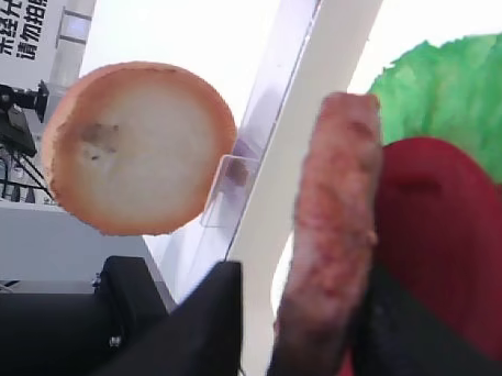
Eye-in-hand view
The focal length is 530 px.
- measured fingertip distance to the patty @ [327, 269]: 28 millimeters
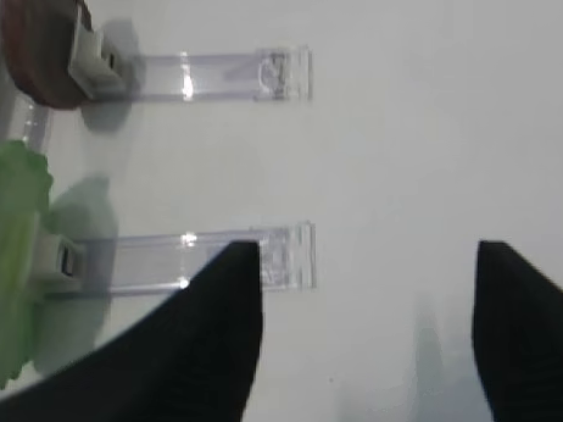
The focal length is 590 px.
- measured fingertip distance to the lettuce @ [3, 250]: 236 millimeters
